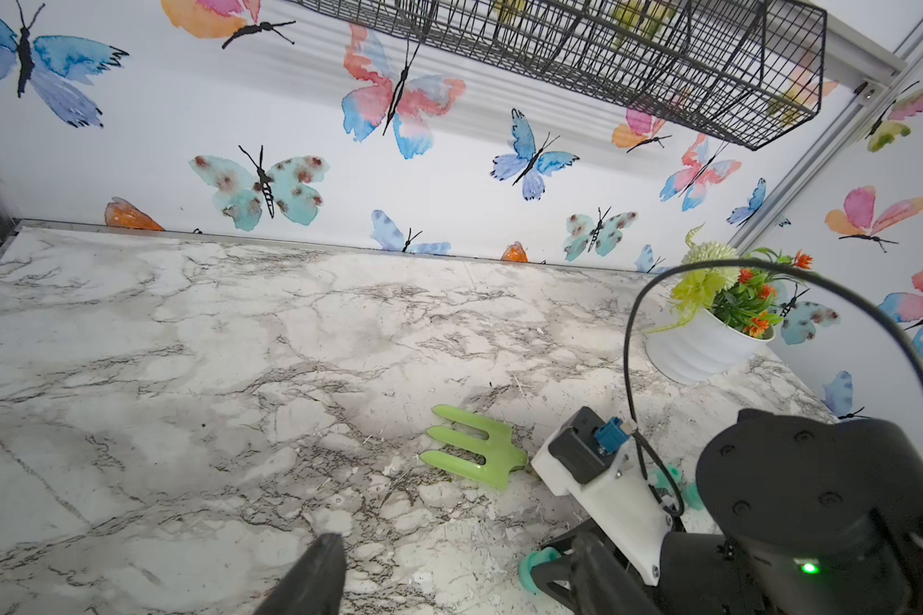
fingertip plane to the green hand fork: 22.0 centimetres
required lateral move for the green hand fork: right
